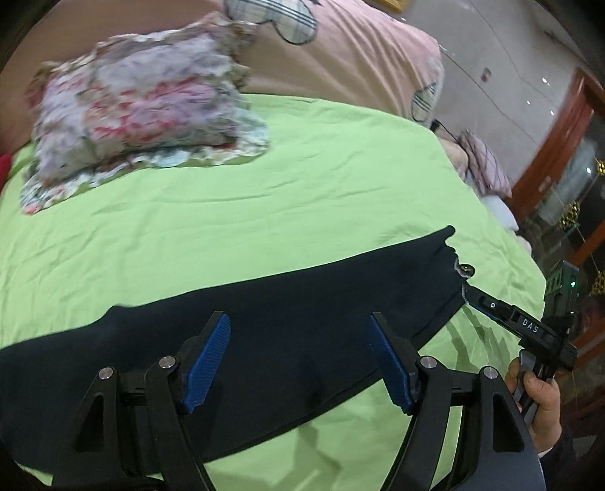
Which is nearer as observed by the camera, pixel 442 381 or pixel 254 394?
pixel 442 381

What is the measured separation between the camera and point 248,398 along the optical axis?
0.18 meters

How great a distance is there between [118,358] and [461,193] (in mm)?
743

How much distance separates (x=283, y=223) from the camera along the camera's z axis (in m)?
0.31

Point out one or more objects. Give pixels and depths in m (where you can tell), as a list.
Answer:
- green bed sheet (303, 182): 0.356 m
- black pants (265, 321): 0.222 m
- pink headboard cover (339, 51)
- floral pillow (140, 109): 0.251 m

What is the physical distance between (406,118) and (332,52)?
0.37m

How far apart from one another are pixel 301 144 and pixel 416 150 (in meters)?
0.35

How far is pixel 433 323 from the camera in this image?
0.27 meters

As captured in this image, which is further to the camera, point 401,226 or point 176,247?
point 401,226

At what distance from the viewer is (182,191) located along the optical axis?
0.29 m

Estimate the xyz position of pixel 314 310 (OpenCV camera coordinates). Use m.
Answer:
(0.016, 0.063, 0.241)

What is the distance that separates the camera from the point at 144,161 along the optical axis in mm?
295

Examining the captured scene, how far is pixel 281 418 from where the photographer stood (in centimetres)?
17.2

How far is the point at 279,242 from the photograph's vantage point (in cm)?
28.7

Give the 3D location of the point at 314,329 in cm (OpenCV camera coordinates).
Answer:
(1.6, 8.1, 23.0)

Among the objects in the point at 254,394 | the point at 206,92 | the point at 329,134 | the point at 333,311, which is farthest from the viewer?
the point at 329,134

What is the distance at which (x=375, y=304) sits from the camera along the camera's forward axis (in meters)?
0.26

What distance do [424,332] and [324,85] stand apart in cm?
56.7
